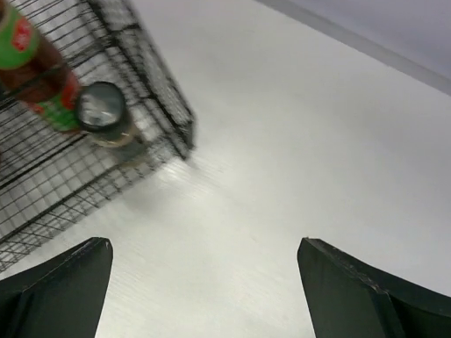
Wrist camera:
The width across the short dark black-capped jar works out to 3.3 cm.
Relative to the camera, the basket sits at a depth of 37.5 cm.
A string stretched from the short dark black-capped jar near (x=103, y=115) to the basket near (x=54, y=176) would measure 16.1 cm.
